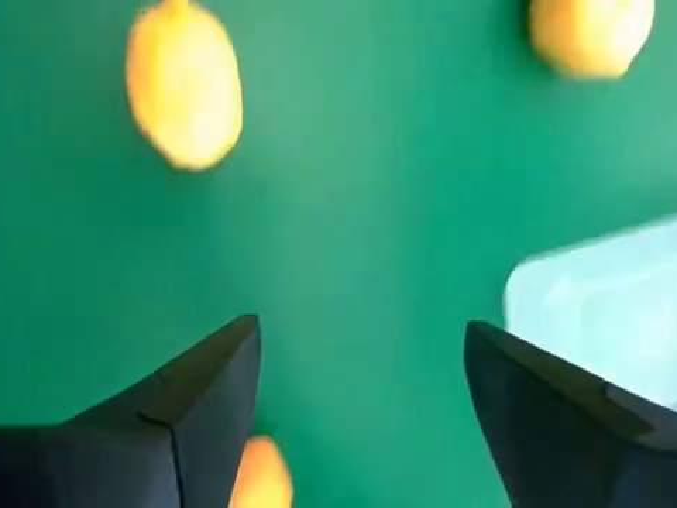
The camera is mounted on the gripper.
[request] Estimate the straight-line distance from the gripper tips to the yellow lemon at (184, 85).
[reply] About 13.6 centimetres
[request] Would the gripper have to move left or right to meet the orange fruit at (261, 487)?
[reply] Left
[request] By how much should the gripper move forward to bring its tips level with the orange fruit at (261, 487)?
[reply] About 8.4 centimetres
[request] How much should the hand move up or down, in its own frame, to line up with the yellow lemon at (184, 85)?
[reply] Up 5.6 centimetres
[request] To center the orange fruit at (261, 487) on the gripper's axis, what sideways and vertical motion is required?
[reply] Left 4.4 centimetres, then down 14.0 centimetres
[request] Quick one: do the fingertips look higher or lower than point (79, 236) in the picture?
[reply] Lower
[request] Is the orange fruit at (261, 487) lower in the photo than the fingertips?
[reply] Yes
